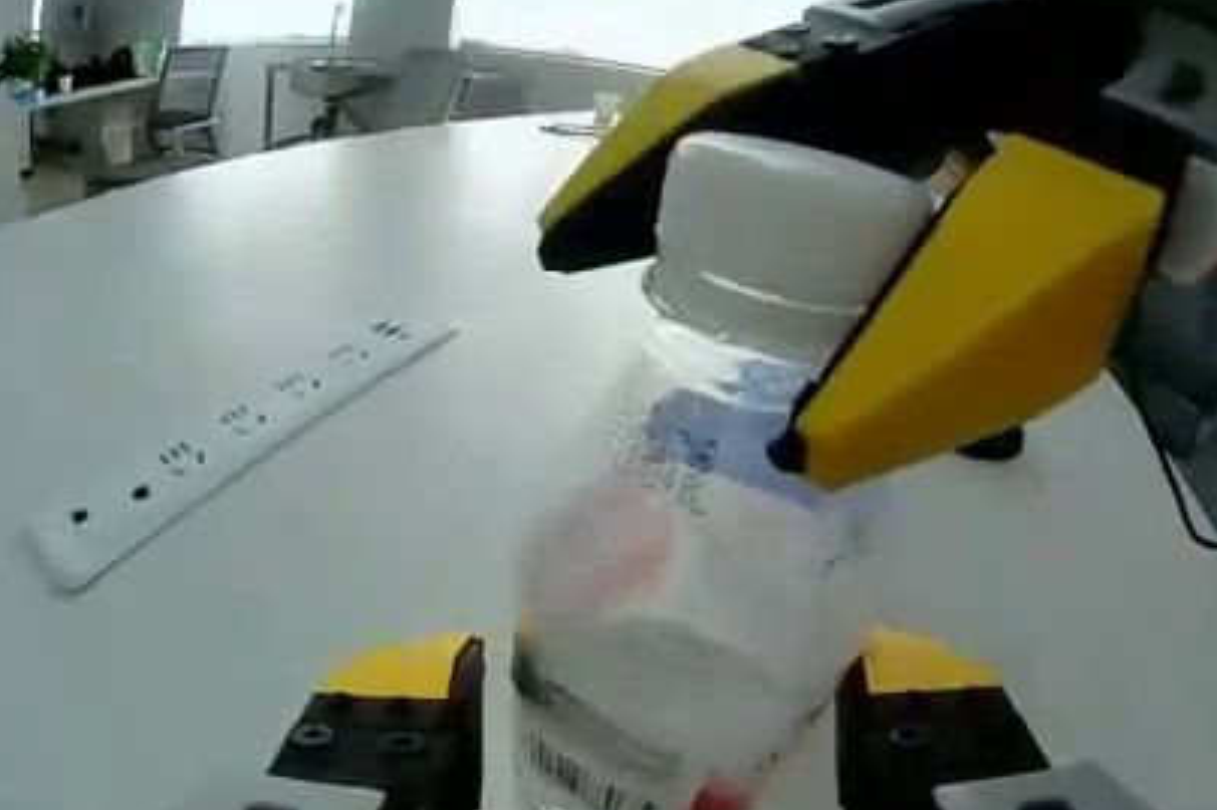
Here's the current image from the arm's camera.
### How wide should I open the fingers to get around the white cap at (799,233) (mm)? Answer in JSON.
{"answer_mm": 27}

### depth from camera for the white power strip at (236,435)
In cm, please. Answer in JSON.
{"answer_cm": 25.8}

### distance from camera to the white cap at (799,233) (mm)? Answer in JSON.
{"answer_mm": 64}

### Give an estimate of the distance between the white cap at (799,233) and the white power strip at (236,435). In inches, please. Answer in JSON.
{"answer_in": 11.7}

